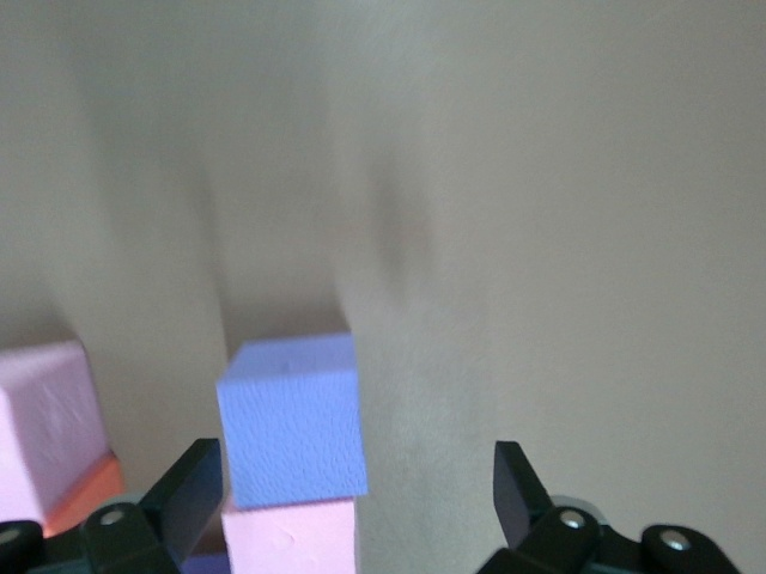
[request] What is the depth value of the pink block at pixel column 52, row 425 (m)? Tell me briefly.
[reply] The pink block at pixel column 52, row 425 sits about 0.215m away.
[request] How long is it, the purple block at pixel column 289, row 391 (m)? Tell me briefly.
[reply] I make the purple block at pixel column 289, row 391 about 0.080m.
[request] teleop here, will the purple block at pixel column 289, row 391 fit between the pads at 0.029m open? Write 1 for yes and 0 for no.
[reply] 0
